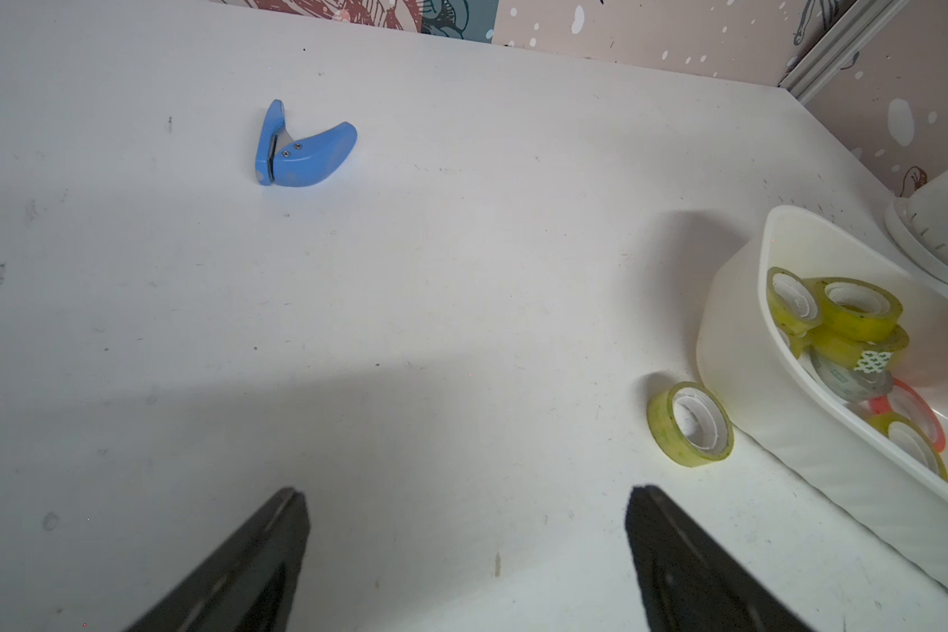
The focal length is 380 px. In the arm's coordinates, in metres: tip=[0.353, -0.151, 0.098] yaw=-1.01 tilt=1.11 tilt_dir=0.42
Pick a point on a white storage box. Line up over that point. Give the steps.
White storage box: at (873, 480)
Going straight down, the gripper lands at: (412, 533)
Error right in the image ≈ 0.230 m
Error up in the image ≈ 0.024 m
Image right, in the arm's axes = (cos(yaw), sin(yaw)) = (cos(-1.01), sin(-1.01)) = (0.532, -0.847)
Image up, in the arm's axes = (-sin(yaw), cos(yaw)) = (0.847, 0.532)
Move = error right · image right + error up · image up = 0.230 · (0.532, -0.847) + 0.024 · (0.847, 0.532) = (0.143, -0.182) m
New position = tip + move = (0.353, -0.151) + (0.143, -0.182) = (0.496, -0.333) m
Length of the move = √(0.143² + (-0.182)²) = 0.231 m
Lined up before the move (within 0.02 m)? 0.231 ≥ 0.02, so no
